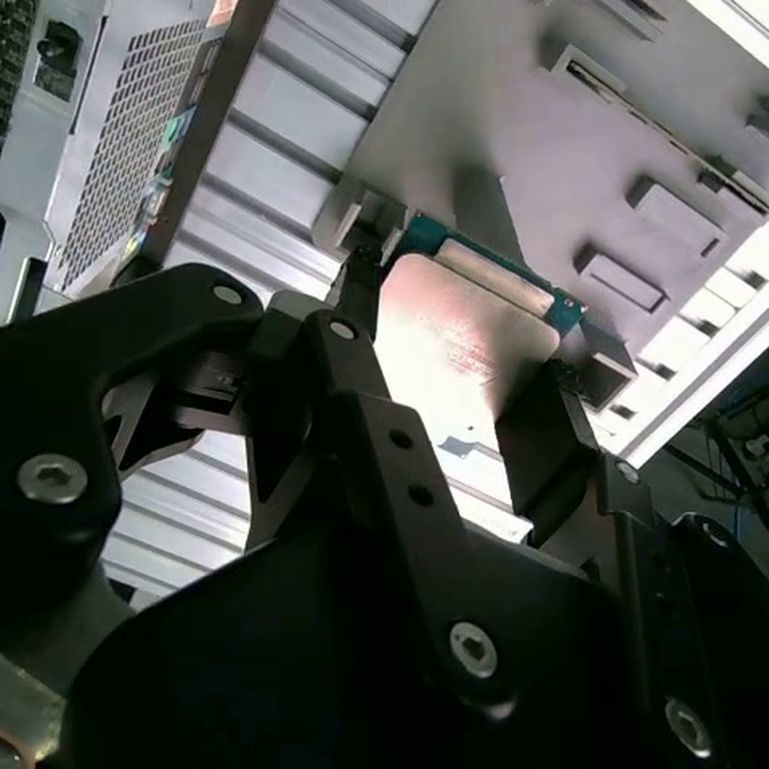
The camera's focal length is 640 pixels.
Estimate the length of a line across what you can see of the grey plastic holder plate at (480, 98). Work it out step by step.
True size: about 21.4 cm
Edges: (404, 67), (731, 253)
Apparent size = sqrt((731 - 404)^2 + (253 - 67)^2) = 376 px
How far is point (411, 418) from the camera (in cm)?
9.0
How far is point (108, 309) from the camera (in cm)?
8.9
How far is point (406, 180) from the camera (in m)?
0.356
